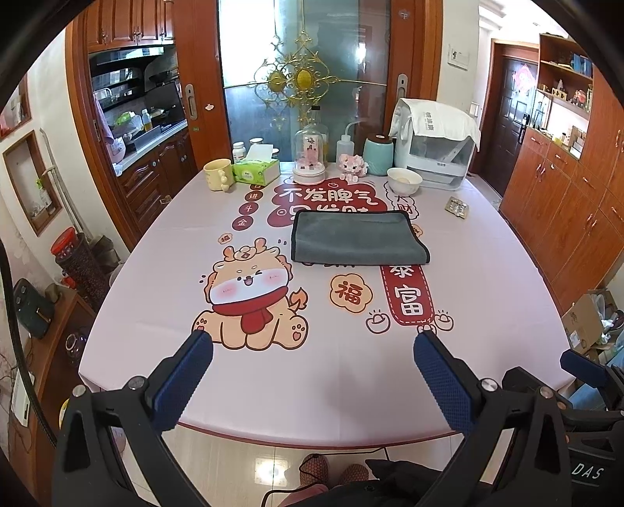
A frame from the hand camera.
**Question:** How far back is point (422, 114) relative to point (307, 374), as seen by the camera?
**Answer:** 22.7 cm

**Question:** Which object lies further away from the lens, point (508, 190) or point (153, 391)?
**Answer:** Point (508, 190)

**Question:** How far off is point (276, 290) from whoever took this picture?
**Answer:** 45.2 cm

